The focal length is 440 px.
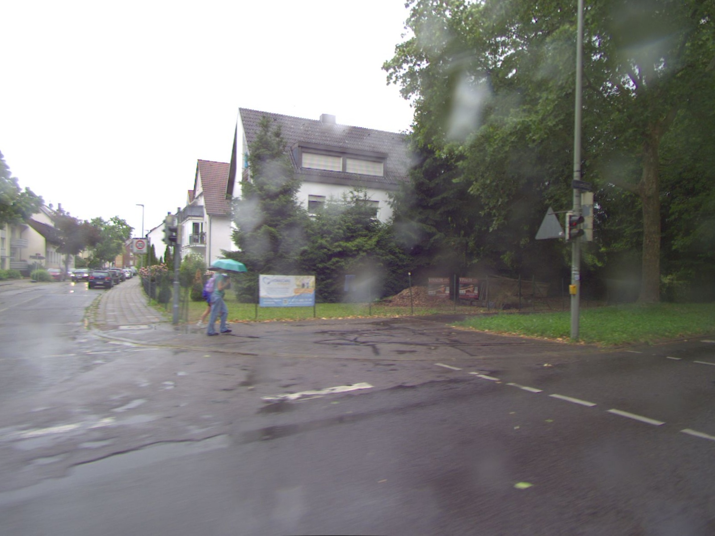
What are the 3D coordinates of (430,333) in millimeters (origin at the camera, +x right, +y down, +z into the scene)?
(1748, 1531, 10728)

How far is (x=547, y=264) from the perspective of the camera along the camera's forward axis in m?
29.7

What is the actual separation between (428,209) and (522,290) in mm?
6659

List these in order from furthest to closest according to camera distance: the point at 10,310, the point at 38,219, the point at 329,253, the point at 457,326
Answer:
the point at 38,219 > the point at 329,253 > the point at 10,310 > the point at 457,326

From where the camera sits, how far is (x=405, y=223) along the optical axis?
24295 millimetres

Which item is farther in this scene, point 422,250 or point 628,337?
point 422,250

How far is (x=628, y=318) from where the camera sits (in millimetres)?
11802

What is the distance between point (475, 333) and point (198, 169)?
138 ft

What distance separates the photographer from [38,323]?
38.1 ft

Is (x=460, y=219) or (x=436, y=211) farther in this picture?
(x=460, y=219)

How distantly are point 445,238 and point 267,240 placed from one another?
963 centimetres

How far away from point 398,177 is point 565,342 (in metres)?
16.3

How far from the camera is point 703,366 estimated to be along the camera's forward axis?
723cm

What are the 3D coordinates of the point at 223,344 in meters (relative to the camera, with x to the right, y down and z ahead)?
(-2.70, 1.47, 8.71)

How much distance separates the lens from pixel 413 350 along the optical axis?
8324 mm

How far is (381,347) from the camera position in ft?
28.2

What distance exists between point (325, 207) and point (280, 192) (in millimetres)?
3100

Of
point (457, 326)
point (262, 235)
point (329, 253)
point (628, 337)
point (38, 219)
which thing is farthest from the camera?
point (38, 219)

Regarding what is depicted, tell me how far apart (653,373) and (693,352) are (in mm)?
2425

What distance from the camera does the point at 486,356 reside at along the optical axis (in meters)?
7.72

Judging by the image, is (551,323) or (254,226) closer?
(551,323)

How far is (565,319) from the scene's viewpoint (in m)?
11.0

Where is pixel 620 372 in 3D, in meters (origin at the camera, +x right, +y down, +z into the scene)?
(3.95, 1.51, 6.78)
